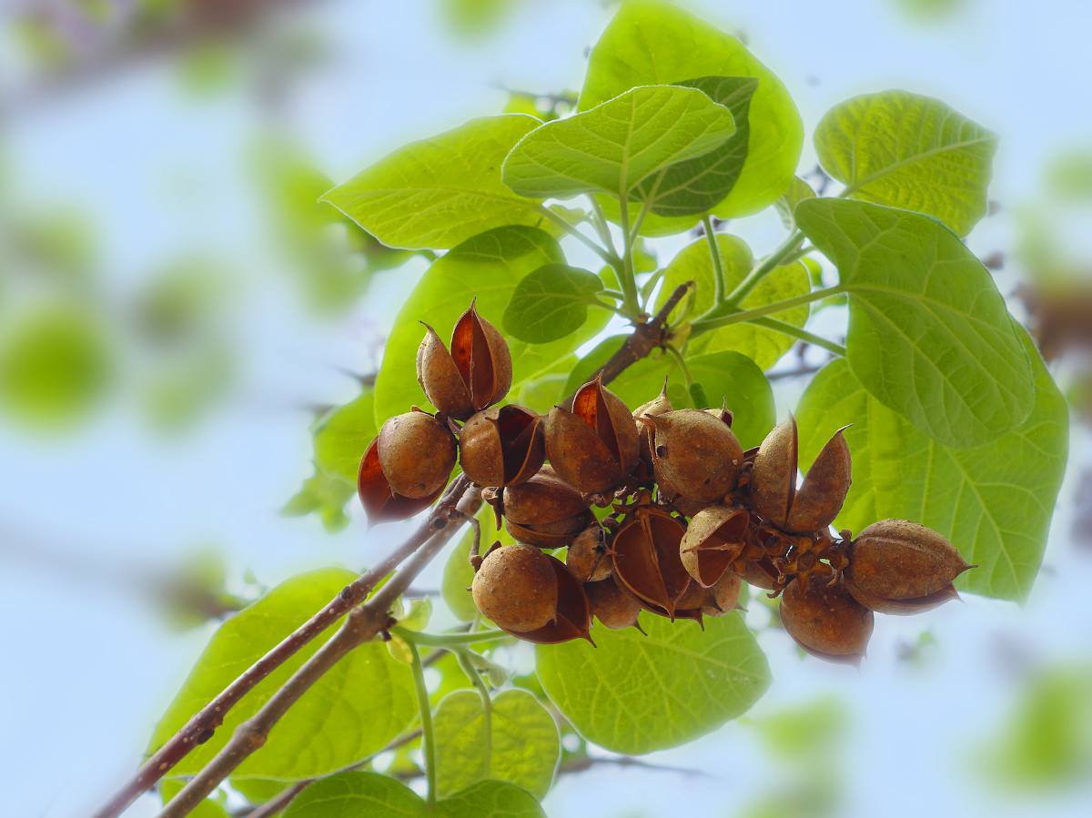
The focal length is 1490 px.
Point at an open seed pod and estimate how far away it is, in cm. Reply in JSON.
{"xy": [902, 568], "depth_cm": 41.7}
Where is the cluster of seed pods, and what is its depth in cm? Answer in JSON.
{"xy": [646, 510], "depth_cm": 43.4}
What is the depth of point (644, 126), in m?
0.49
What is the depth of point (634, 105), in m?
0.48
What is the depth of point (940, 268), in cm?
50.4
